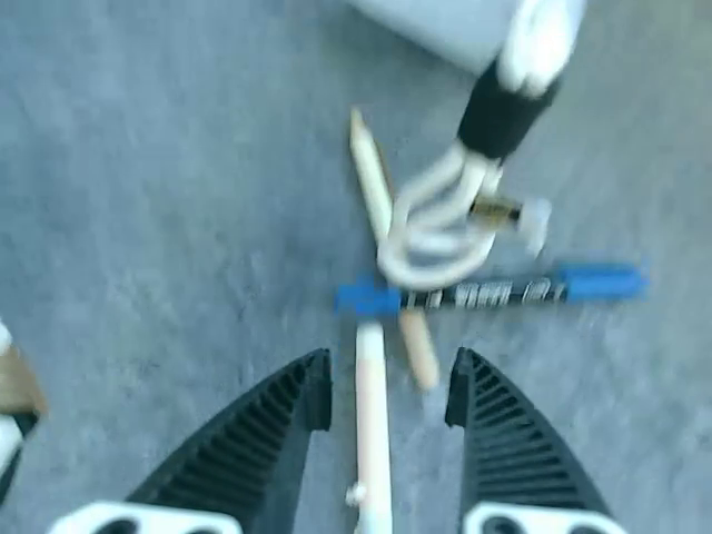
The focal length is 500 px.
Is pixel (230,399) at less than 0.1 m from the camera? No
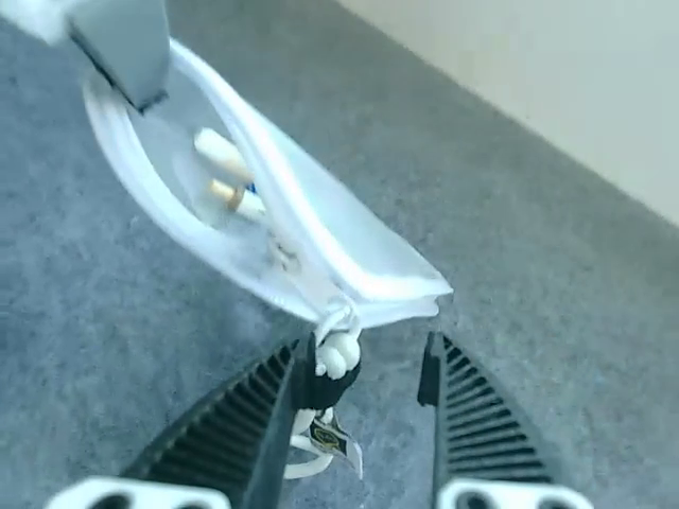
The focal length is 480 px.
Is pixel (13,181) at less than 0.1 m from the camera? No
